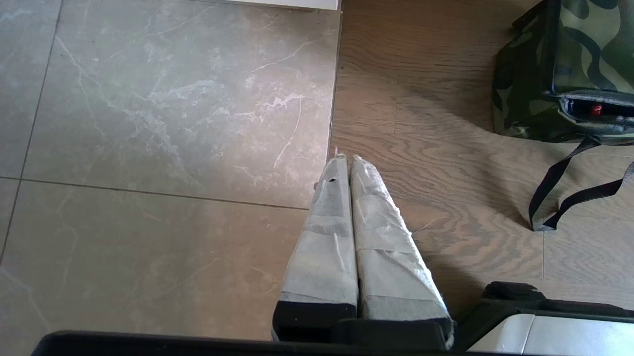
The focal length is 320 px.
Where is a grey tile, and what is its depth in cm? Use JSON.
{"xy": [185, 107], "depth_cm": 66.0}
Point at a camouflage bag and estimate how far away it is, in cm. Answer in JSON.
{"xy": [564, 63], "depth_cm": 48.9}
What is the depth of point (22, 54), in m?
0.68
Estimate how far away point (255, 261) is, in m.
0.62
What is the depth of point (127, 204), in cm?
63.5
